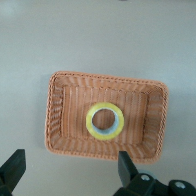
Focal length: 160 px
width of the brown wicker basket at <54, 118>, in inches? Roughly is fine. My estimate is 10 in.
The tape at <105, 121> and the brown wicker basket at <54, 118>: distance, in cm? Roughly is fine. Close to 16 cm.
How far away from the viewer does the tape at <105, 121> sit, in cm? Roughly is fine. It's roughly 52 cm from the lens.
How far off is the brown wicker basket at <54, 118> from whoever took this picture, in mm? Around 489 mm.
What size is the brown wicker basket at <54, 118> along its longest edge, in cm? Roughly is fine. Roughly 35 cm at its longest.
